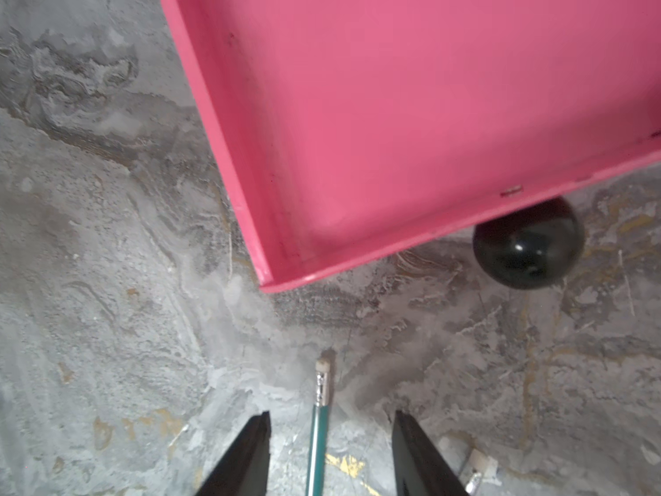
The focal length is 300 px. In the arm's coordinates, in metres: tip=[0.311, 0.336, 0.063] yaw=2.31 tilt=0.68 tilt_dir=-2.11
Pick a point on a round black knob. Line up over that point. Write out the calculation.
Round black knob: pixel (528, 246)
Going straight down, the gripper lands at: (359, 394)
Error right in the image ~ 0.060 m
Error up in the image ~ 0.054 m
Image right, in the arm's axes = (cos(yaw), sin(yaw)) = (cos(2.31), sin(2.31)) = (-0.674, 0.739)
Image up, in the arm's axes = (-sin(yaw), cos(yaw)) = (-0.739, -0.674)
Move = error right * image right + error up * image up = 0.060 * (-0.674, 0.739) + 0.054 * (-0.739, -0.674) = (-0.080, 0.008) m
Target = tip + move = (0.311, 0.336) + (-0.080, 0.008) = (0.231, 0.344) m
Distance to move = sqrt((-0.080)**2 + 0.008**2) = 0.080 m
Already lined up (within 0.02 m)? 0.080 >= 0.02, so no
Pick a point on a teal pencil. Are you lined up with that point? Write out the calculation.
Teal pencil: pixel (322, 365)
Going straight down, the gripper lands at: (359, 394)
Error right in the image ~ -0.017 m
Error up in the image ~ 0.013 m
Image right, in the arm's axes = (cos(yaw), sin(yaw)) = (cos(2.31), sin(2.31)) = (-0.674, 0.739)
Image up, in the arm's axes = (-sin(yaw), cos(yaw)) = (-0.739, -0.674)
Move = error right * image right + error up * image up = -0.017 * (-0.674, 0.739) + 0.013 * (-0.739, -0.674) = (0.002, -0.021) m
Target = tip + move = (0.311, 0.336) + (0.002, -0.021) = (0.313, 0.315) m
Distance to move = sqrt(0.002**2 + (-0.021)**2) = 0.021 m
Lined up (within 0.02 m)? 0.021 >= 0.02, so no
